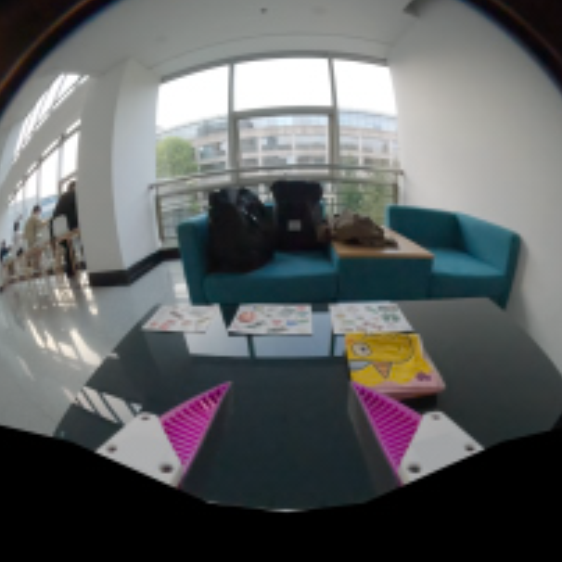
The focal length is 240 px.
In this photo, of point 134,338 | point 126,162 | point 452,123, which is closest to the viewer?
point 134,338

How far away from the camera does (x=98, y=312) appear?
1.790 metres

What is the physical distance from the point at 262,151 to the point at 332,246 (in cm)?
231.5

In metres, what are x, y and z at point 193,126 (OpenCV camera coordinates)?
(-1.223, -2.155, 2.709)

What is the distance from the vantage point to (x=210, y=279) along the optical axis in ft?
3.563

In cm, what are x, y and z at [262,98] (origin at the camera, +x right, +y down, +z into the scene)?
(-25.3, -240.0, 251.4)

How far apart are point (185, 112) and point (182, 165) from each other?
84.1 centimetres

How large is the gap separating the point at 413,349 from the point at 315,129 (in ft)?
10.005

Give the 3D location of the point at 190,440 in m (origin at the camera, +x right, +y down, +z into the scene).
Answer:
(-0.040, 0.069, 0.083)

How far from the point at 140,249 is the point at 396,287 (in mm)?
2922

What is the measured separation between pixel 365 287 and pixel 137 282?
8.182ft

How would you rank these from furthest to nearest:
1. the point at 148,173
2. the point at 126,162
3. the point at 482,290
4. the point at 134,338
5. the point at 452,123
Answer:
the point at 148,173
the point at 126,162
the point at 452,123
the point at 482,290
the point at 134,338

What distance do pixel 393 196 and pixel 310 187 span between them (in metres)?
1.949

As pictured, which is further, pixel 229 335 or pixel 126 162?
pixel 126 162

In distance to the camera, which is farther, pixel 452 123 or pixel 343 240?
pixel 452 123

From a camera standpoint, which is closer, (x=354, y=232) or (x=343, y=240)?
(x=354, y=232)

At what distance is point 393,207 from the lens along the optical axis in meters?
1.516

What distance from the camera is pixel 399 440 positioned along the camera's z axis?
0.078m

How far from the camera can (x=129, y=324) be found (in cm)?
162.4

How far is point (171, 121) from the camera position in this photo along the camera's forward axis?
2.666m

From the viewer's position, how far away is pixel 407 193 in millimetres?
2485

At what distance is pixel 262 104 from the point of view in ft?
8.364

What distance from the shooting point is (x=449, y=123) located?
4.296ft
